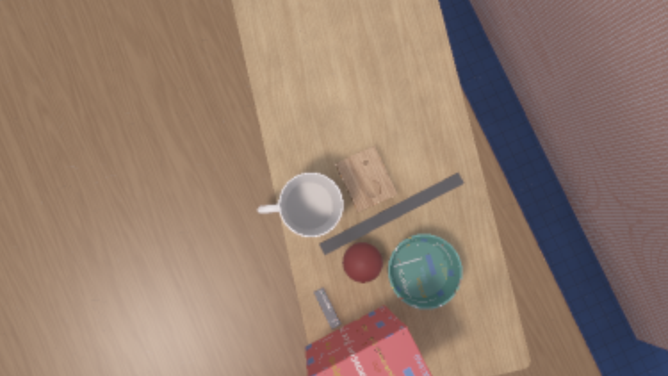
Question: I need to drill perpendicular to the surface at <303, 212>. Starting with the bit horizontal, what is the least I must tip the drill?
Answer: 90 degrees.

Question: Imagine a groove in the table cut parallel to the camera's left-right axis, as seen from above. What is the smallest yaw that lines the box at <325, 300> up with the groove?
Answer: 64 degrees.

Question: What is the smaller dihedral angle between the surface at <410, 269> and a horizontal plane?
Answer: 0 degrees.

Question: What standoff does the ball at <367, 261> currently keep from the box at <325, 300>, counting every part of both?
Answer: 40 mm.

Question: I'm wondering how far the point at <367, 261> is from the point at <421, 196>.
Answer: 133 mm.

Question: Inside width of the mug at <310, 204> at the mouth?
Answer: 81 mm.

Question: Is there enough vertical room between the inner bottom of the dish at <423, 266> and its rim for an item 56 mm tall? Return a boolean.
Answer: False

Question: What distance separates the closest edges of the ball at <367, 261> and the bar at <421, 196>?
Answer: 10 mm.

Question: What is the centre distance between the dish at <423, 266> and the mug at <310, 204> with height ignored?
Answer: 184 mm.

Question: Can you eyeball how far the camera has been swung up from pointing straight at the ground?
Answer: 4 degrees.

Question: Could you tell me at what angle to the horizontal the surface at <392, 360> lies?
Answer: 0 degrees.

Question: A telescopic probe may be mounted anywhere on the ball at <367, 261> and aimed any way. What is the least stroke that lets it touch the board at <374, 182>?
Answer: 43 mm.

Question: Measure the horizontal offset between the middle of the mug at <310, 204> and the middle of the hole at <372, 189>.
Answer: 95 mm.

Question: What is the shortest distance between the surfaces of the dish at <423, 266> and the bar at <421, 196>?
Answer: 34 mm.

